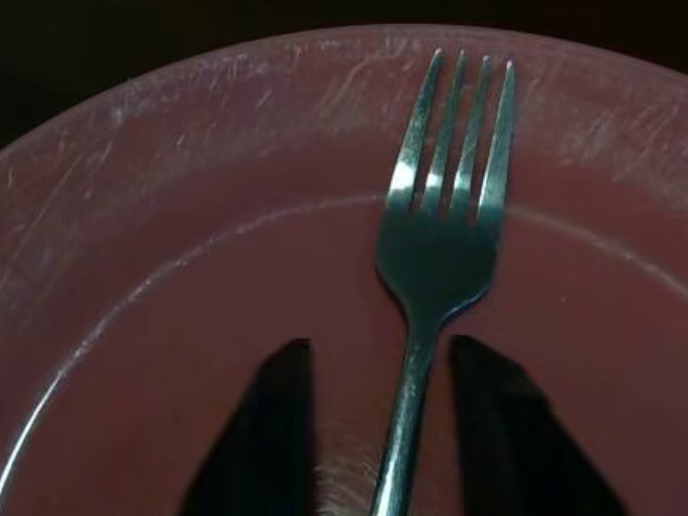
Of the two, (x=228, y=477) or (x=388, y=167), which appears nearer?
(x=228, y=477)

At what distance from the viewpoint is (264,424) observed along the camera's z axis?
0.08m

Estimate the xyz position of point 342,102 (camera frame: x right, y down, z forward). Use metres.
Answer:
(0.000, -0.031, 0.130)

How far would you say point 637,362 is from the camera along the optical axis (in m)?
0.11

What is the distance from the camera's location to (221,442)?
0.258 ft

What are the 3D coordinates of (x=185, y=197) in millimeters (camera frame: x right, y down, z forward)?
(-31, -12, 124)

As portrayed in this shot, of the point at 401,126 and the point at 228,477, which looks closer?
the point at 228,477

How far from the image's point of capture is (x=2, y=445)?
10.2 cm

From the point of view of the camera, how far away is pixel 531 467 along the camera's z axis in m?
0.08

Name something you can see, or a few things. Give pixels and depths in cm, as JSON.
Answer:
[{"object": "fork", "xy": [439, 219], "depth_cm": 12.1}]

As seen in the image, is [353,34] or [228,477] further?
[353,34]

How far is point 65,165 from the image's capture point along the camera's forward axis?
0.12 meters

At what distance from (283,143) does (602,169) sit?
2.44 inches

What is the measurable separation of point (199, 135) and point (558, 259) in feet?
0.24

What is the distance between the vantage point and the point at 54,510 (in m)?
0.10

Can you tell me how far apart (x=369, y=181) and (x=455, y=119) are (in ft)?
0.07

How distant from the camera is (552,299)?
0.389ft

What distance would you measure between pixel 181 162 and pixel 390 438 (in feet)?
0.21
